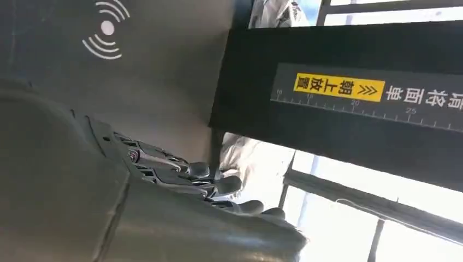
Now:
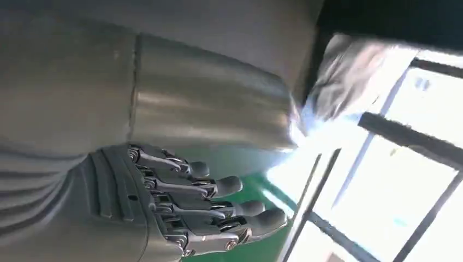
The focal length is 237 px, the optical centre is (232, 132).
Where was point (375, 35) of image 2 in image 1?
[248, 134]
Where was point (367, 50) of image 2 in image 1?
[250, 143]
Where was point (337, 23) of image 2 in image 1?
[222, 124]
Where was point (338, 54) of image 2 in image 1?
[230, 146]
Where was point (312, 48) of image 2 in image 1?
[210, 142]
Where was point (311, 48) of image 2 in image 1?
[209, 142]
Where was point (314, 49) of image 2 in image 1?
[212, 142]
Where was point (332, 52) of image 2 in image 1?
[226, 144]
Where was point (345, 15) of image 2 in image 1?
[227, 118]
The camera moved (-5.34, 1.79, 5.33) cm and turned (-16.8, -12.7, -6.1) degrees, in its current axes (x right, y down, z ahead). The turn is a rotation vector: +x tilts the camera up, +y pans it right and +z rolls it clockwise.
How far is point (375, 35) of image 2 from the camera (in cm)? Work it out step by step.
In image 1: (248, 134)
Lens distortion: small
Corrected for the turn = (248, 134) rotated by (16.8, 12.7, 6.1) degrees = (308, 66)
Parallax in x = 308 - 375 = -67 px
Pixels from centre = 308 - 232 = 76 px
Depth = (focal length * move right - pixels from centre * move ahead) / parallax = (237 * (-5.34) - 76 * 5.33) / (-67) = (-1265.58 - 405.08) / (-67) = -1670.66 / (-67) = 24.9 cm
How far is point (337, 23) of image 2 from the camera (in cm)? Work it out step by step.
In image 1: (222, 124)
Lens distortion: small
Corrected for the turn = (222, 124) rotated by (16.8, 12.7, 6.1) degrees = (281, 53)
Parallax in x = 281 - 337 = -56 px
Pixels from centre = 281 - 232 = 49 px
Depth = (focal length * move right - pixels from centre * move ahead) / parallax = (237 * (-5.34) - 49 * 5.33) / (-56) = (-1265.58 - 261.17) / (-56) = -1526.75 / (-56) = 27.3 cm
